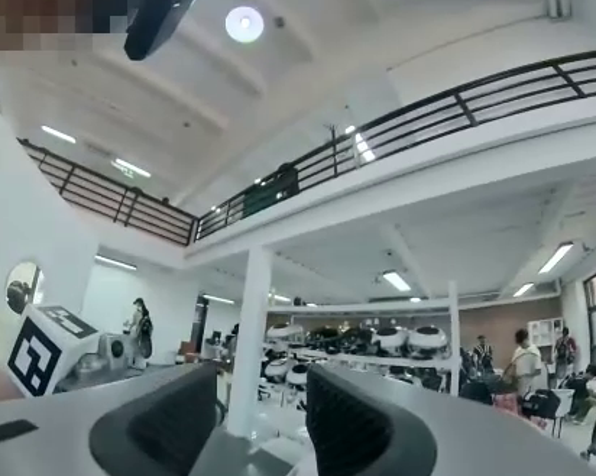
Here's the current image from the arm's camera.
> I'm trying to figure out if the spot at (x=249, y=227) or the spot at (x=262, y=172) is closer to the camera. Which?
the spot at (x=249, y=227)
> is the spot at (x=339, y=245) further away than 1.3 metres from cam
Yes or no?
yes
> What's the depth of the spot at (x=180, y=96) in this frame?
4.40 metres
> Can you measure the spot at (x=262, y=172) to the spot at (x=235, y=378)?
5.62 metres
> Say whether the spot at (x=235, y=378) sits closer to the lens than the spot at (x=292, y=177) does. Yes or no?
yes
